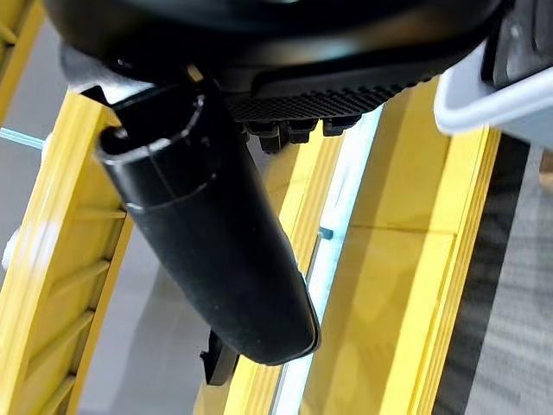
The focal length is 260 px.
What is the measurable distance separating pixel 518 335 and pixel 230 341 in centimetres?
84.1

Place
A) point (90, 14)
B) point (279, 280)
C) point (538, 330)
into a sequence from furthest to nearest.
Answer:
point (538, 330) > point (279, 280) > point (90, 14)

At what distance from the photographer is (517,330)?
620 mm

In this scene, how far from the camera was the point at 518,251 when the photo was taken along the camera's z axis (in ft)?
2.182

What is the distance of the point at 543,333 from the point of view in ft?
1.888

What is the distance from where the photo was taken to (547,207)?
2.103 feet

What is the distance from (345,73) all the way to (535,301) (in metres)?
0.848

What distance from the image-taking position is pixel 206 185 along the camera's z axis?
0.173 feet

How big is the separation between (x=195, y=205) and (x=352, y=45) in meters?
0.042

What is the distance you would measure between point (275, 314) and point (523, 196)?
904 mm

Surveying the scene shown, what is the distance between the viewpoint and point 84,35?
0.044 meters

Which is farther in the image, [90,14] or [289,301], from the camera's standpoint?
[289,301]

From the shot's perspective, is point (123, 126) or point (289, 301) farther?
point (289, 301)

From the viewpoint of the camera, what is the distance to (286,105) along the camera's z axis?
7.1 centimetres

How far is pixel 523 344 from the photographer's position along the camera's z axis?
1.974 ft

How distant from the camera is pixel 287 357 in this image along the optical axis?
80 millimetres

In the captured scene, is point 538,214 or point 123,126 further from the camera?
point 538,214

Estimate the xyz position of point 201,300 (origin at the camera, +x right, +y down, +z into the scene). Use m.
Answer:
(-0.019, 0.022, 0.066)

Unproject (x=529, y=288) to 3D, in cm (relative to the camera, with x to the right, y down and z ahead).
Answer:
(61.3, 18.2, 62.5)

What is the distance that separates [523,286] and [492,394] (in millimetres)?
274

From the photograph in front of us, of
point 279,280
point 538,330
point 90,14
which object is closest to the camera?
point 90,14

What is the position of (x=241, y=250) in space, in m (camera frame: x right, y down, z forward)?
(-0.008, 0.009, 0.061)
